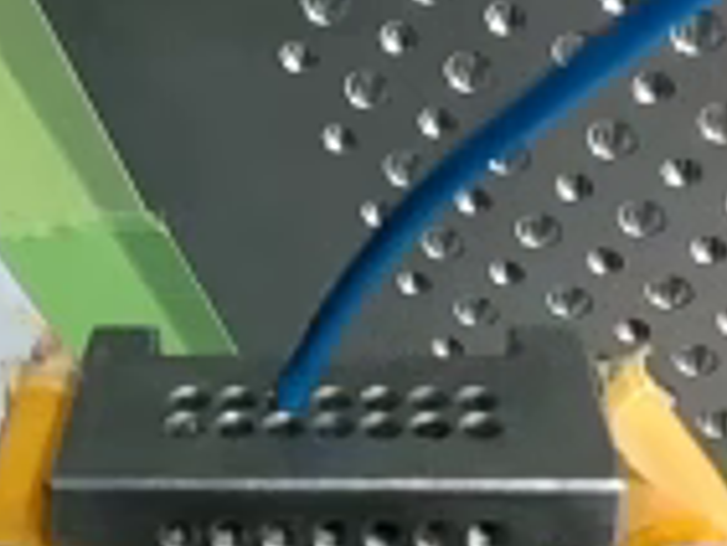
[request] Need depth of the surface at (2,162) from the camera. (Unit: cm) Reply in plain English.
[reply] In camera coordinates, the surface at (2,162) has a depth of 32.0cm.
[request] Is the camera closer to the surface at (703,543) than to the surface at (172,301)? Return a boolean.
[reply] true
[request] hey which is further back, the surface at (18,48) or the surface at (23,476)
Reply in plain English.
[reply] Of the surface at (18,48) and the surface at (23,476), the one with the larger depth is the surface at (18,48).
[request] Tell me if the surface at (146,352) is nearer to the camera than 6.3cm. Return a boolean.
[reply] false
